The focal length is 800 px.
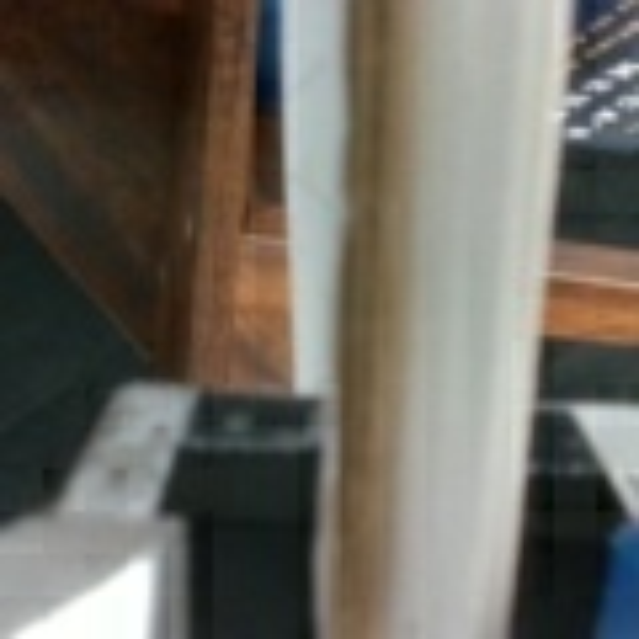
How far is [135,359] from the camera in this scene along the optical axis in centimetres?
65.9

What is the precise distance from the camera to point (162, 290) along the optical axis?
1.132 ft

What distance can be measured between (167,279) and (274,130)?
0.108 metres

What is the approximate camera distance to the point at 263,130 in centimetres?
38.4

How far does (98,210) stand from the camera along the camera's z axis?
36.7cm

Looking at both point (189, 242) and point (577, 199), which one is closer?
point (189, 242)

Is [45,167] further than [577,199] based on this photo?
No

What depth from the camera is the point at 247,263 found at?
309 millimetres

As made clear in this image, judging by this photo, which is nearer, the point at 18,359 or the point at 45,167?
the point at 45,167

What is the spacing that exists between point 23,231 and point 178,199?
0.411 meters

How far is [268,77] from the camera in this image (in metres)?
0.352

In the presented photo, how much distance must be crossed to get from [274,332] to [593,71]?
7.40 inches

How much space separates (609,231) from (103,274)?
298 millimetres

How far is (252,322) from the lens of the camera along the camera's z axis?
40.1 cm

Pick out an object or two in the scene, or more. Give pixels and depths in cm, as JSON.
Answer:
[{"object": "wood block", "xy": [135, 173], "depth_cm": 37.4}]

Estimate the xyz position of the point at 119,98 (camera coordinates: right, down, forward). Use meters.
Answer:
(-0.104, -0.114, 0.377)

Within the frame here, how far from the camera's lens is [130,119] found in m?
0.377

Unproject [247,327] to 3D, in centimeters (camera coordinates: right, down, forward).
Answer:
(-4.9, -0.9, 40.0)
